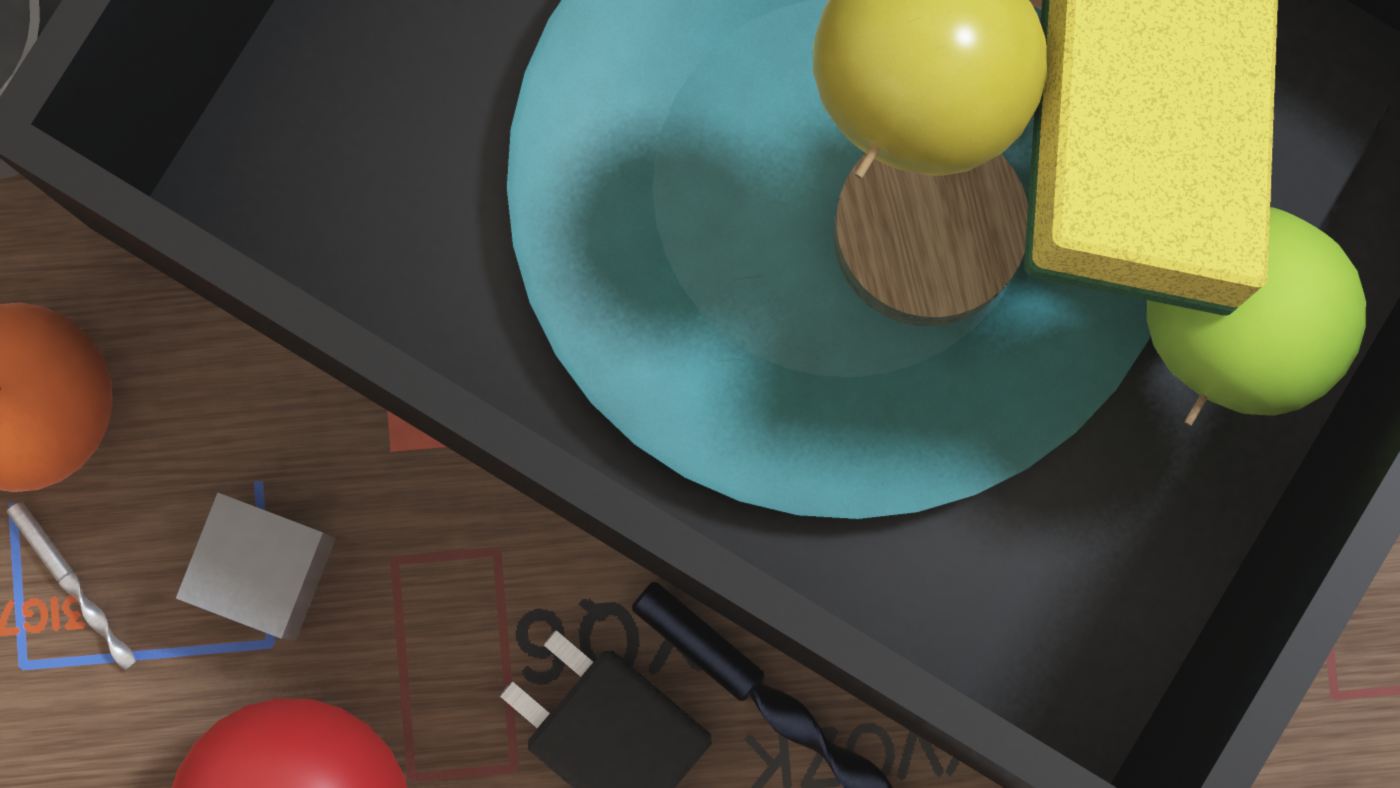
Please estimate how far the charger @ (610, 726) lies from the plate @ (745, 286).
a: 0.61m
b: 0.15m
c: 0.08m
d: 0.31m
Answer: b
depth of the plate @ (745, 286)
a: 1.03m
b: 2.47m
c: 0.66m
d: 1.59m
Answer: a
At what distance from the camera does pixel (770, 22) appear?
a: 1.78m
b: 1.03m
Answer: b
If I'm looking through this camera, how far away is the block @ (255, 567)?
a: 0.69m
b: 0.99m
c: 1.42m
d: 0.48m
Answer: b
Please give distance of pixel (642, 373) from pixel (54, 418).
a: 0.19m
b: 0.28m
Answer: a
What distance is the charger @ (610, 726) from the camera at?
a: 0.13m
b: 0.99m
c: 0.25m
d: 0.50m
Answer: b
